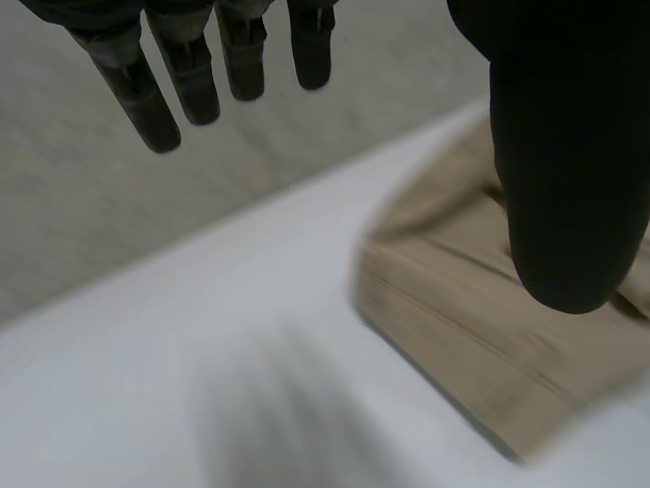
(1) Now find how far the spot at x=441, y=75 is from the spot at x=111, y=109. (in cm)
Solution: 58.3 cm
(2) Who's closer to the camera, the spot at x=441, y=75 or the spot at x=116, y=302?
Solution: the spot at x=116, y=302
(3) Give me the range from the camera to the spot at x=283, y=31. (in cm)
Solution: 64.8 cm
(4) Which is more close to camera, the spot at x=111, y=109 or the spot at x=435, y=90?
Solution: the spot at x=111, y=109
(5) How far into the scene is the spot at x=262, y=196, counting from the camera? (in cm)
Solution: 71.2 cm
(6) If I'm looking through this camera, how far away is the spot at x=214, y=163? (in cm)
Solution: 66.1 cm
